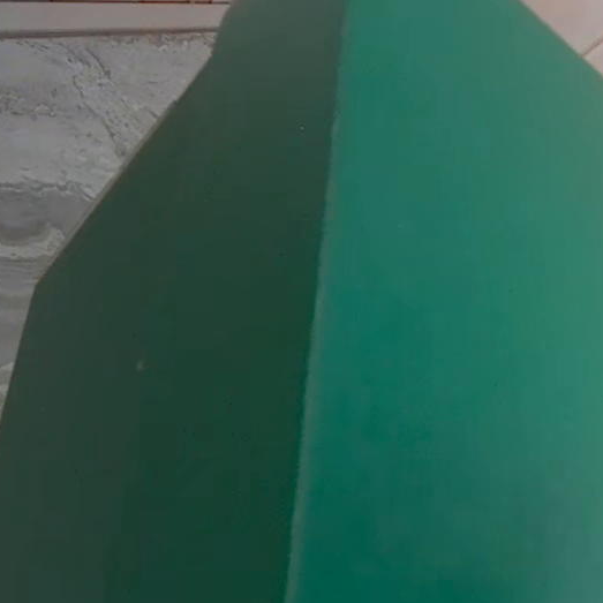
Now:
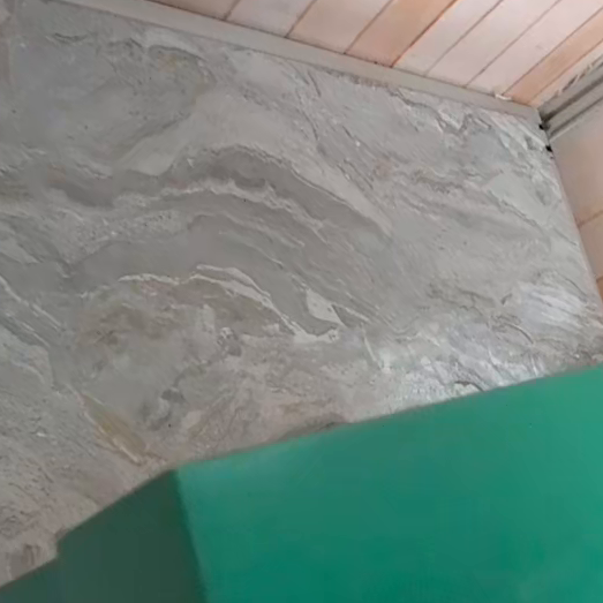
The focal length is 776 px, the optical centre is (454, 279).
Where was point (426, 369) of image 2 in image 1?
hidden
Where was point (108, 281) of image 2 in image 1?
out of view
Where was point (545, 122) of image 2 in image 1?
hidden
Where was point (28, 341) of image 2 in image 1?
out of view
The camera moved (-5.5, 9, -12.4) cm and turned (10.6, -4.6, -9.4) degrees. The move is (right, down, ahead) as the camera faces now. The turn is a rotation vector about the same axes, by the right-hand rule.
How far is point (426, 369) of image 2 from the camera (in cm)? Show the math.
In image 1: hidden, so can't triangulate
Depth ≈ 64.0 cm
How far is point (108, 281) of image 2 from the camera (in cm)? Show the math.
In image 1: out of view, so can't triangulate
Depth ≈ 47.6 cm
